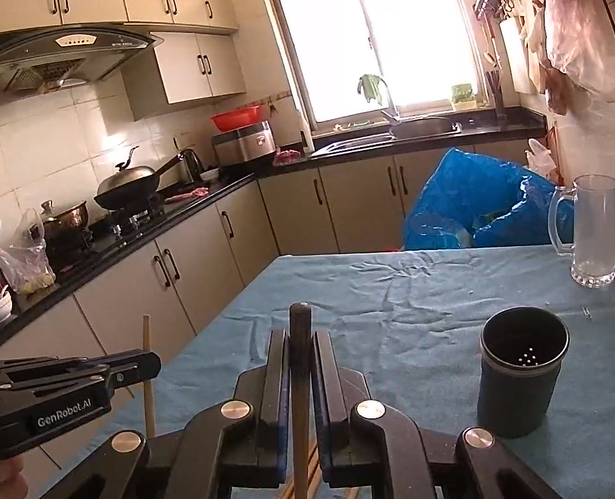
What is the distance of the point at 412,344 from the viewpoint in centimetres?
42.3

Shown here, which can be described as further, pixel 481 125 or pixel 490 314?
pixel 481 125

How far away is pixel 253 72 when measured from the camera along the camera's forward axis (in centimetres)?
210.1

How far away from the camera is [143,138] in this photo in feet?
5.841

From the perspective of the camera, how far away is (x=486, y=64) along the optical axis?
5.048 ft

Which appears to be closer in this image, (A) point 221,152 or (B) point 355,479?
(B) point 355,479

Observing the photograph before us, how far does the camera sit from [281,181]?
5.811 ft

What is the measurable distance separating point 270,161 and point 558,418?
5.912ft

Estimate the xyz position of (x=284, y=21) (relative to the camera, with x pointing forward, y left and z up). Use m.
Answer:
(1.970, 0.140, 1.509)

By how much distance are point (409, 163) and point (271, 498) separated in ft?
4.738

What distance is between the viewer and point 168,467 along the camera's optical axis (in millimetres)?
59

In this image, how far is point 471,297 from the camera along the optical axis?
1.564ft

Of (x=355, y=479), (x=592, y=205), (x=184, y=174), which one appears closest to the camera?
(x=355, y=479)

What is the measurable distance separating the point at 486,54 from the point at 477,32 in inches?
7.09

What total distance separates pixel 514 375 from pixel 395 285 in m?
0.341

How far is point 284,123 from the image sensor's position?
2.188 meters

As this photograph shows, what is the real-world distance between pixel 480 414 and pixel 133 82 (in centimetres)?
202.6

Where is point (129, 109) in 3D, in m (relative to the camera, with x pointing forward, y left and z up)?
(1.673, 0.987, 0.789)

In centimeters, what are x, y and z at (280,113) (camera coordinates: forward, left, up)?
(216.5, 16.8, 88.8)

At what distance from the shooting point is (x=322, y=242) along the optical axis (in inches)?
72.56

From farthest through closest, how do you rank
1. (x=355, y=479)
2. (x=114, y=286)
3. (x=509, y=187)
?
(x=114, y=286)
(x=509, y=187)
(x=355, y=479)

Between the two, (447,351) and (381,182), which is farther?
(381,182)

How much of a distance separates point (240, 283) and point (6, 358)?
1.123 metres
